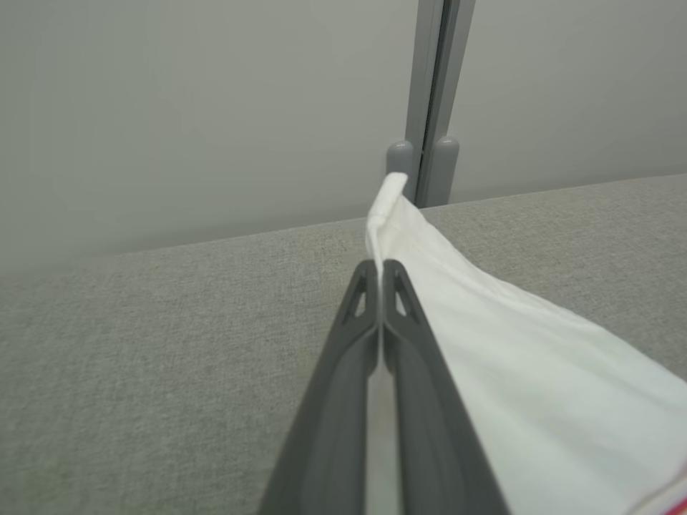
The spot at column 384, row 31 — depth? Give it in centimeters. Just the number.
37.1
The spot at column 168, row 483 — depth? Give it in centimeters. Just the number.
13.1
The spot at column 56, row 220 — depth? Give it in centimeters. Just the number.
52.6
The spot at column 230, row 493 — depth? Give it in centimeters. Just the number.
12.7
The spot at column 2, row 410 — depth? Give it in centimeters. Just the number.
15.6
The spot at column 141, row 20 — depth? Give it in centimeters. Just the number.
34.8
